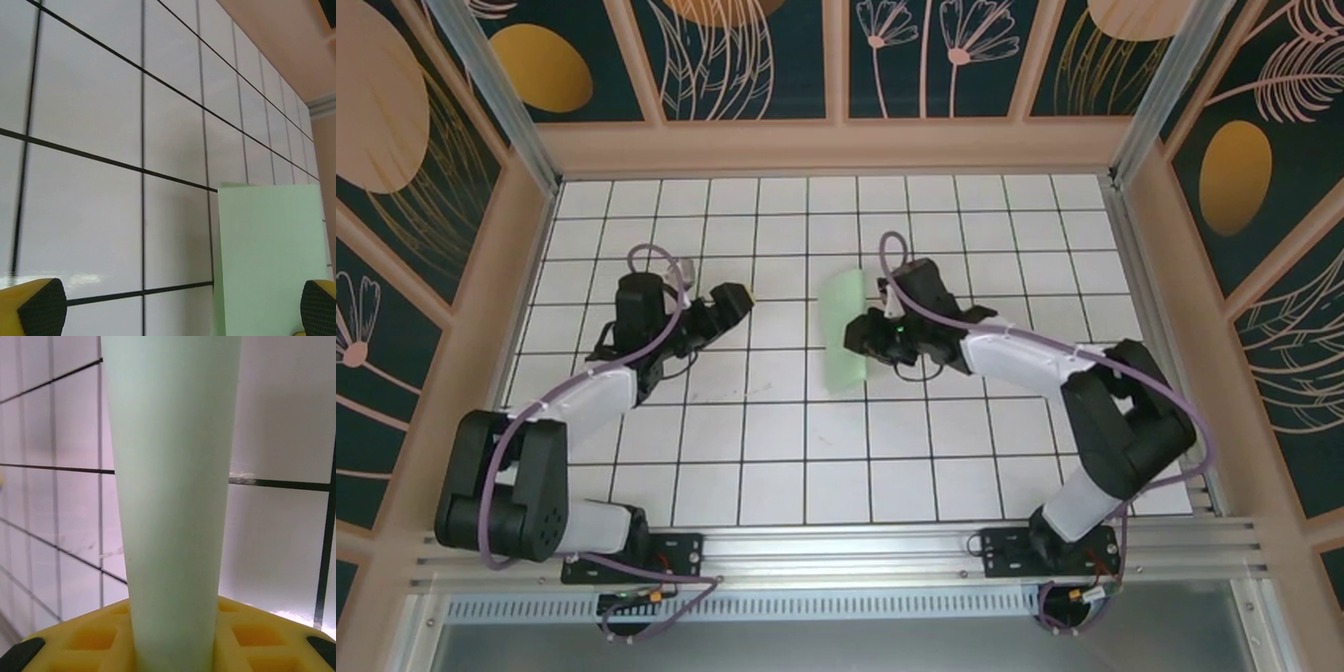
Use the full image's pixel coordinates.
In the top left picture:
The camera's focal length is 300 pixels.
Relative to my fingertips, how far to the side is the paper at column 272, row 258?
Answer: Approximately 6.9cm right.
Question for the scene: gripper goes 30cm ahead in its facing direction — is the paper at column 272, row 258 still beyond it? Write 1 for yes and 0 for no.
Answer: 0
